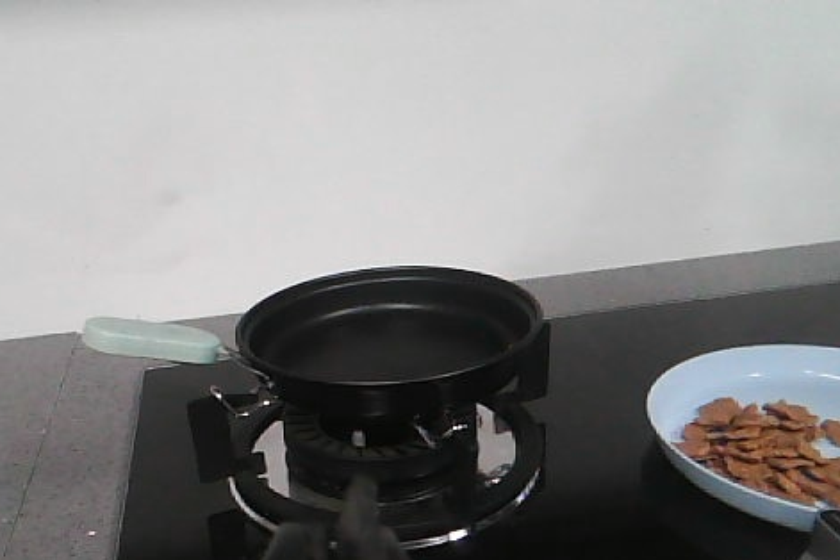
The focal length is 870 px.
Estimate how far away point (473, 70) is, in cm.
68.1
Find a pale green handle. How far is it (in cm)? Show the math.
Pixel: (125, 337)
Edge pixels: (82, 332), (221, 348)
Span in the image = √((221 − 82)² + (348 − 332)²) = 140 px
Real span ≈ 6.5 cm
Depth = focal length × real span / span in the image = 870 × 6.5 / 140 = 40.4 cm
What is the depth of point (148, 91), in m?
0.66
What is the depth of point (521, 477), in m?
0.47
